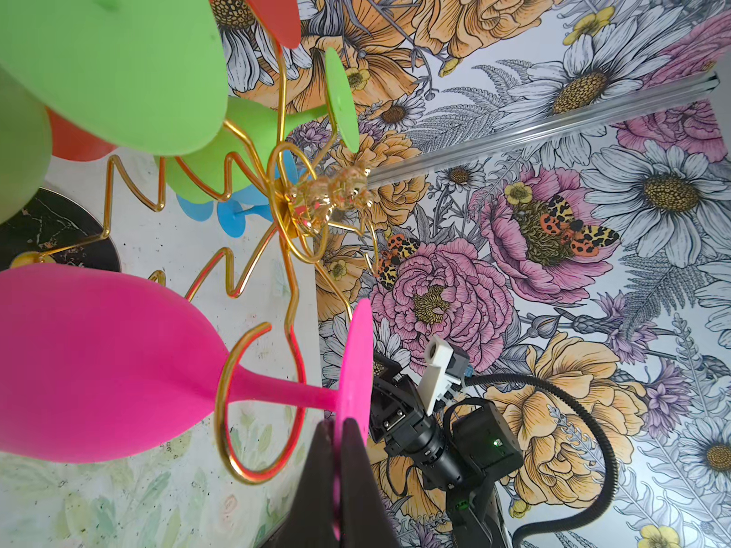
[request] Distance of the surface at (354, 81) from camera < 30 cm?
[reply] no
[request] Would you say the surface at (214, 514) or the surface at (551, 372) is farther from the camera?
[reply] the surface at (551, 372)
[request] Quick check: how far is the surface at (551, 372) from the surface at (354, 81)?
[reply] approximately 72.7 cm
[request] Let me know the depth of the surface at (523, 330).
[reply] approximately 77.6 cm
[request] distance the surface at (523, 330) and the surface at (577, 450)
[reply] approximately 24.7 cm
